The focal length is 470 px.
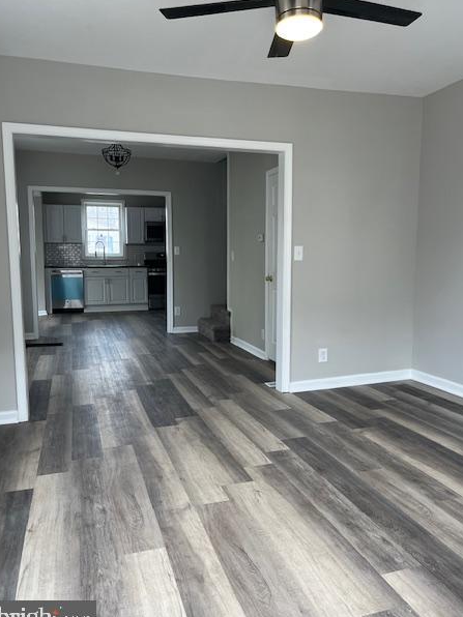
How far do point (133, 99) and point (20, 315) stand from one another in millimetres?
1763

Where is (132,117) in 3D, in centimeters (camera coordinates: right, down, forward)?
(-73, -140, 346)

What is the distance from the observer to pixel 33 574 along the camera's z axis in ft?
5.93

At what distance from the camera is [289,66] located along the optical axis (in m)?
3.41

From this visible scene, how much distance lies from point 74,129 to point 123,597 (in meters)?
2.91

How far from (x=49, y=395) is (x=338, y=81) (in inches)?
139

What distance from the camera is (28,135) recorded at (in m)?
3.31

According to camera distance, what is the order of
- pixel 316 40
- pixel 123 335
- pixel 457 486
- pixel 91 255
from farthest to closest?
pixel 91 255 > pixel 123 335 > pixel 316 40 > pixel 457 486

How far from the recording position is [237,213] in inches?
238

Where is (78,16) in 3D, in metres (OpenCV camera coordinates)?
(-0.85, -1.63, 2.63)

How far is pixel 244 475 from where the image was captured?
102 inches

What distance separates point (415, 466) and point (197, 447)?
130cm

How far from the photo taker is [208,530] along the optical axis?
2.09m

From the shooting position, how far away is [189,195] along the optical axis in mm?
7025

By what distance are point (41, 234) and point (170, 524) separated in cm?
786

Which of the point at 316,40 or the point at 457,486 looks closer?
the point at 457,486

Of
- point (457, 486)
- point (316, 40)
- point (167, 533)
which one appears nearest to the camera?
point (167, 533)

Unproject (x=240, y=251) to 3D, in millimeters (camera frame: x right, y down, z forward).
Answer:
(118, -728, 5977)

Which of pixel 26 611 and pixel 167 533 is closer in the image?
pixel 26 611

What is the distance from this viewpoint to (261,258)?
530 centimetres

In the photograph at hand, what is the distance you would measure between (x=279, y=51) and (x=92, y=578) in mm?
2549

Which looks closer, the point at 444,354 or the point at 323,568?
the point at 323,568

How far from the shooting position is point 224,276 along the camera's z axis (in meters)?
7.25
